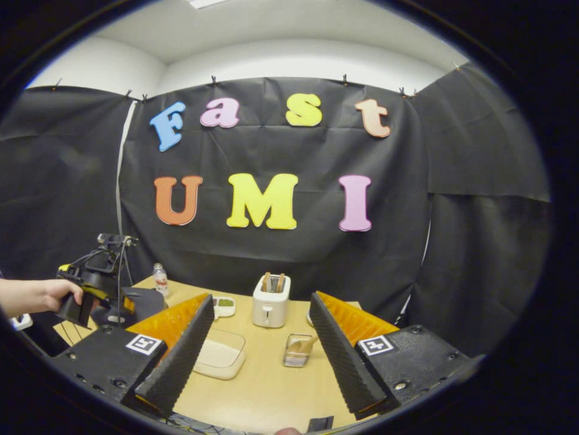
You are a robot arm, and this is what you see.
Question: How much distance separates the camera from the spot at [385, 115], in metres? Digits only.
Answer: 0.94

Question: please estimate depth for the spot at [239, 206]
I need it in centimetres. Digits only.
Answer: 98

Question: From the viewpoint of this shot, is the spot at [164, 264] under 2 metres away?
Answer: yep

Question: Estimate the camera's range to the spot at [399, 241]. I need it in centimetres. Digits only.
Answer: 92

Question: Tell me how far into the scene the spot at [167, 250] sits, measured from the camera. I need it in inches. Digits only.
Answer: 37

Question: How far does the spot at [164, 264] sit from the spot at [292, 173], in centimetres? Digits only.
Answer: 95

